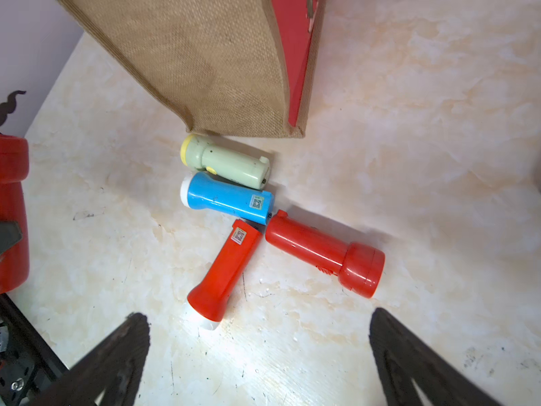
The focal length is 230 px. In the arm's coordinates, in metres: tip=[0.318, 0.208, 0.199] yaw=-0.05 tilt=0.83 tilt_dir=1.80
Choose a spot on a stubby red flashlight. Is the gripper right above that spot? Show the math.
Stubby red flashlight: pixel (323, 253)
Where the gripper would land: (305, 295)
Gap right in the picture ≈ 0.023 m
Gap up in the picture ≈ 0.040 m
Picture right, in the arm's axes = (cos(yaw), sin(yaw)) = (cos(-0.05), sin(-0.05)) = (0.999, -0.050)
Picture up, in the arm's axes = (-sin(yaw), cos(yaw)) = (0.050, 0.999)
Move = gap right × picture right + gap up × picture up = 0.023 × (0.999, -0.050) + 0.040 × (0.050, 0.999) = (0.025, 0.039) m
Goal = tip + move = (0.318, 0.208) + (0.025, 0.039) = (0.343, 0.247) m
Length of the move = √(0.025² + 0.039²) = 0.046 m
Lined up (within 0.02 m)? 0.046 ≥ 0.02, so no
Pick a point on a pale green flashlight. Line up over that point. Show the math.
Pale green flashlight: pixel (227, 165)
Where the gripper would land: (305, 295)
Gap right in the picture ≈ -0.088 m
Gap up in the picture ≈ 0.146 m
Picture right, in the arm's axes = (cos(yaw), sin(yaw)) = (cos(-0.05), sin(-0.05)) = (0.999, -0.050)
Picture up, in the arm's axes = (-sin(yaw), cos(yaw)) = (0.050, 0.999)
Move = gap right × picture right + gap up × picture up = -0.088 × (0.999, -0.050) + 0.146 × (0.050, 0.999) = (-0.081, 0.150) m
Goal = tip + move = (0.318, 0.208) + (-0.081, 0.150) = (0.237, 0.358) m
Length of the move = √((-0.081)² + 0.150²) = 0.170 m
Lined up before moving (within 0.02 m)? 0.170 ≥ 0.02, so no
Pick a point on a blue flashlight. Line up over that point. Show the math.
Blue flashlight: pixel (228, 198)
Where the gripper would land: (305, 295)
Gap right in the picture ≈ -0.085 m
Gap up in the picture ≈ 0.105 m
Picture right, in the arm's axes = (cos(yaw), sin(yaw)) = (cos(-0.05), sin(-0.05)) = (0.999, -0.050)
Picture up, in the arm's axes = (-sin(yaw), cos(yaw)) = (0.050, 0.999)
Move = gap right × picture right + gap up × picture up = -0.085 × (0.999, -0.050) + 0.105 × (0.050, 0.999) = (-0.080, 0.109) m
Goal = tip + move = (0.318, 0.208) + (-0.080, 0.109) = (0.238, 0.317) m
Length of the move = √((-0.080)² + 0.109²) = 0.135 m
Lined up before moving (within 0.02 m)? 0.135 ≥ 0.02, so no
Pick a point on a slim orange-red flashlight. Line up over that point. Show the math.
Slim orange-red flashlight: pixel (223, 271)
Where the gripper would land: (305, 295)
Gap right in the picture ≈ -0.089 m
Gap up in the picture ≈ 0.024 m
Picture right, in the arm's axes = (cos(yaw), sin(yaw)) = (cos(-0.05), sin(-0.05)) = (0.999, -0.050)
Picture up, in the arm's axes = (-sin(yaw), cos(yaw)) = (0.050, 0.999)
Move = gap right × picture right + gap up × picture up = -0.089 × (0.999, -0.050) + 0.024 × (0.050, 0.999) = (-0.088, 0.028) m
Goal = tip + move = (0.318, 0.208) + (-0.088, 0.028) = (0.230, 0.236) m
Length of the move = √((-0.088)² + 0.028²) = 0.092 m
Lined up before moving (within 0.02 m)? 0.092 ≥ 0.02, so no
